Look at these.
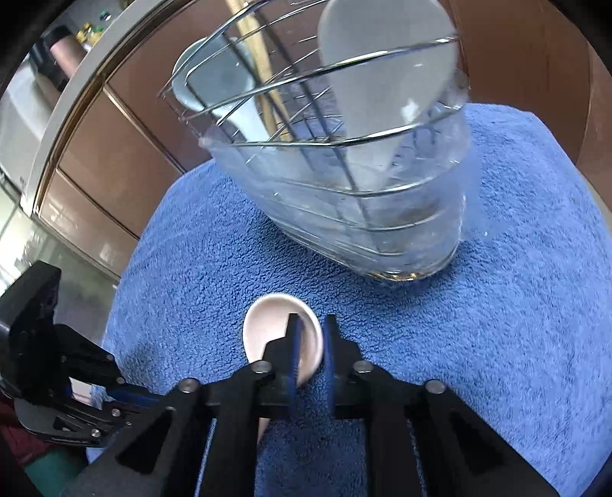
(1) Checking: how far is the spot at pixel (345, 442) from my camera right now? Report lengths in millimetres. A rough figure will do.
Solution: 103 millimeters
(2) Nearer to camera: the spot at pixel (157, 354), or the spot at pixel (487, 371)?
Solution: the spot at pixel (487, 371)
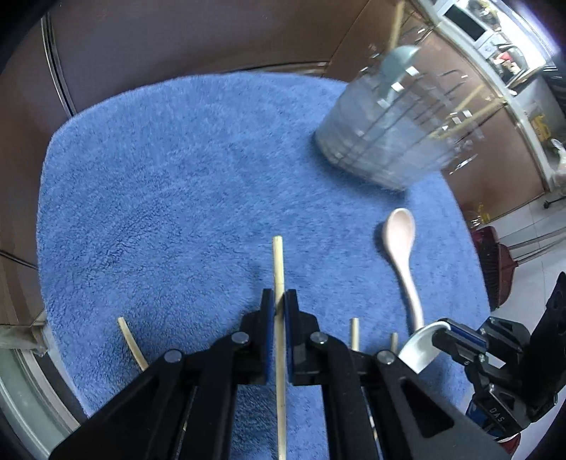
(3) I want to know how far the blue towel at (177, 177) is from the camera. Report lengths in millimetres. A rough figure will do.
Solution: 157 millimeters
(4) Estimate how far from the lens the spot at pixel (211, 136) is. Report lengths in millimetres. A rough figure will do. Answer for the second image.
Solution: 177 millimeters
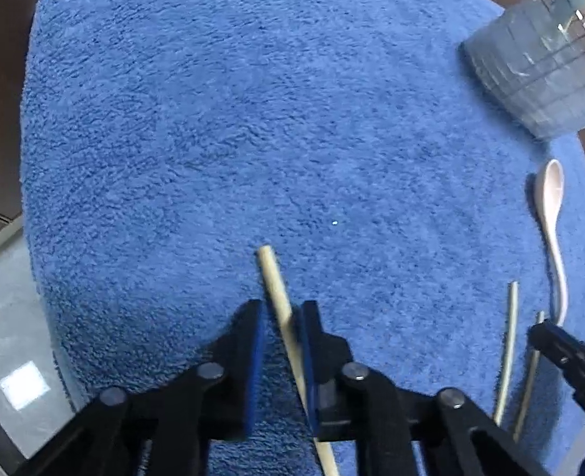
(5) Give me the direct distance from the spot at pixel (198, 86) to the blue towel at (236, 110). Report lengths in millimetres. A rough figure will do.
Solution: 21 millimeters
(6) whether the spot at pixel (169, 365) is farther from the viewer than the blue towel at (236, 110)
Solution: no
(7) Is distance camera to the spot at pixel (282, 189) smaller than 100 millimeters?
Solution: no
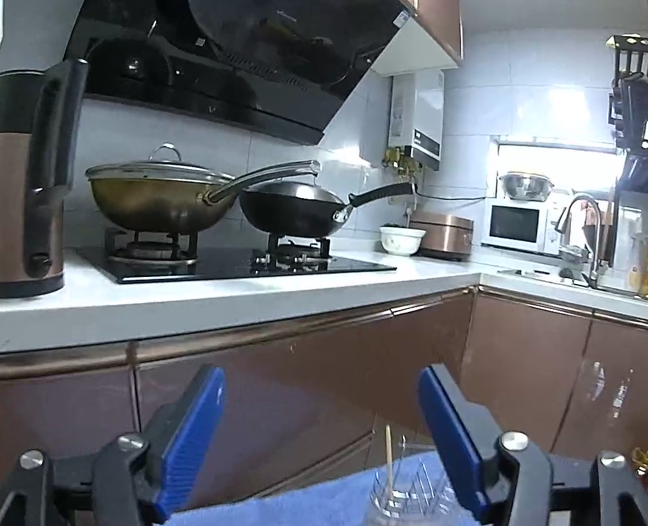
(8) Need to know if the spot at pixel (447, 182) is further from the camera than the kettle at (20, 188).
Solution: yes
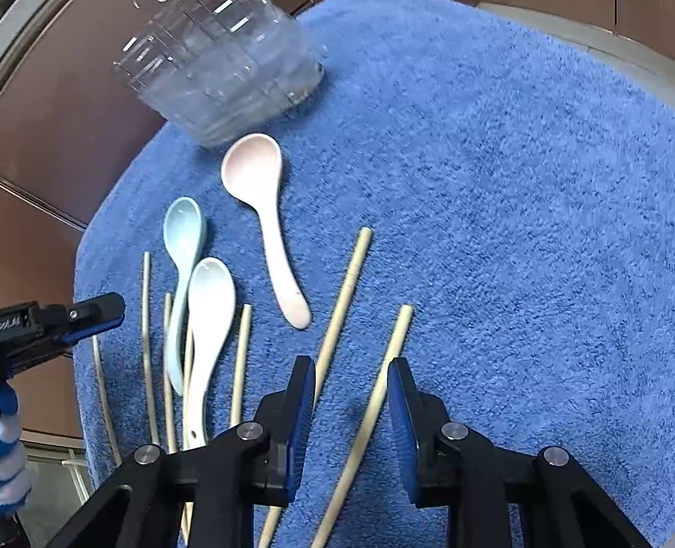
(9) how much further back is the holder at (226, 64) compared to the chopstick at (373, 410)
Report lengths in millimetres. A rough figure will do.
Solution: 57 millimeters
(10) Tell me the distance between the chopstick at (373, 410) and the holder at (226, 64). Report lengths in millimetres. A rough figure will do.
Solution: 257 millimeters
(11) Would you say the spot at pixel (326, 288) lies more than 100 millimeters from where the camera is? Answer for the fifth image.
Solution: yes
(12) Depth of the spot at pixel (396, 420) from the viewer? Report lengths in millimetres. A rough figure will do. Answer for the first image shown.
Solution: 52 millimeters
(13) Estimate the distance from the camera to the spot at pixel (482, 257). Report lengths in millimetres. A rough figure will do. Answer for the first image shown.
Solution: 122 millimeters
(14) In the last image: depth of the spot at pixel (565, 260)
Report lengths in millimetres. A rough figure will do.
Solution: 138 millimeters
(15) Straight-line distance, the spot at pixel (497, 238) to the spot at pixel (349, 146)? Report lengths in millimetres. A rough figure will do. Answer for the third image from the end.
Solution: 121 millimeters
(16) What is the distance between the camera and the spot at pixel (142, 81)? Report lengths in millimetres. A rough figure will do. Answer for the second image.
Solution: 182 millimeters
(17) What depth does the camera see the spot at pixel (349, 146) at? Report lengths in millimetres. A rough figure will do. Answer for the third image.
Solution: 148 millimeters
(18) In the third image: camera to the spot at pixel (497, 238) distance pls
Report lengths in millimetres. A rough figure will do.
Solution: 179 millimeters
